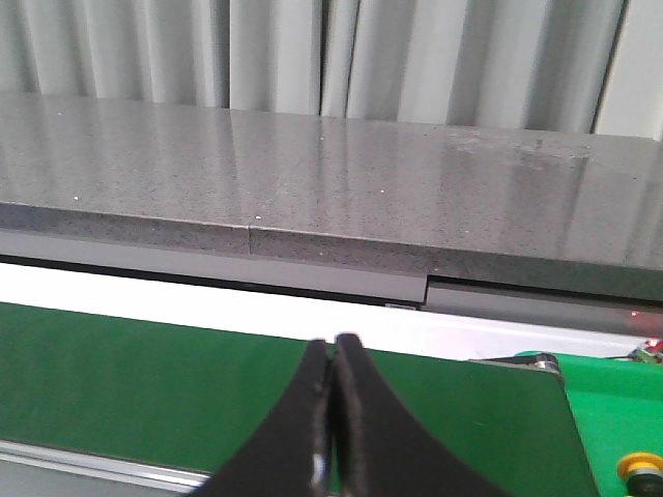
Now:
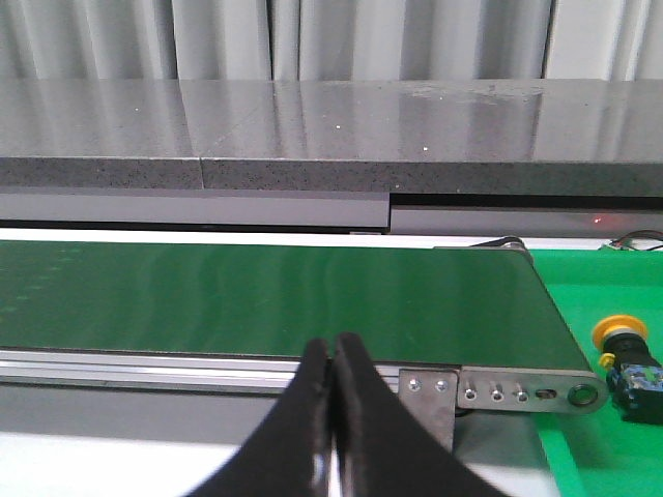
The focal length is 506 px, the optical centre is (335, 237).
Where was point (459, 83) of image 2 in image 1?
[506, 133]
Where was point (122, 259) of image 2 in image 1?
[174, 345]
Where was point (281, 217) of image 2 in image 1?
[320, 285]
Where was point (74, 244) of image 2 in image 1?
[130, 322]
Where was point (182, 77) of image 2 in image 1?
[234, 105]
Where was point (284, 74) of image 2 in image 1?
[332, 107]
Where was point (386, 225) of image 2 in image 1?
[422, 300]
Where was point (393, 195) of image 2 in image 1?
[431, 276]
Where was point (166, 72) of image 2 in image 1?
[218, 103]
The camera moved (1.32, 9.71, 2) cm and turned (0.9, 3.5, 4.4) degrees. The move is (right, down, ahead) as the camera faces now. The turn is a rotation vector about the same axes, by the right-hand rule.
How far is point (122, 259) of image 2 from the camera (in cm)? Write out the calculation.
In image 1: (174, 345)
Lens distortion: small
Without the rotation = (174, 345) rotated by (-0.9, -3.5, -4.4) degrees = (148, 369)
Parallax in y = 369 - 259 = 110 px
Pixels from centre = 369 - 237 = 132 px
Depth = (focal length * move down - pixels from centre * move ahead) / parallax = (506 * 9.71 - 132 * 2) / 110 = (4913.26 - 264) / 110 = 4649.26 / 110 = 42.3 cm
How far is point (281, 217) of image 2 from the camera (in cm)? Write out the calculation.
In image 1: (320, 285)
Lens distortion: small
Without the rotation = (320, 285) rotated by (-0.9, -3.5, -4.4) degrees = (293, 295)
Parallax in y = 295 - 217 = 78 px
Pixels from centre = 295 - 237 = 58 px
Depth = (focal length * move down - pixels from centre * move ahead) / parallax = (506 * 9.71 - 58 * 2) / 78 = (4913.26 - 116) / 78 = 4797.26 / 78 = 61.5 cm
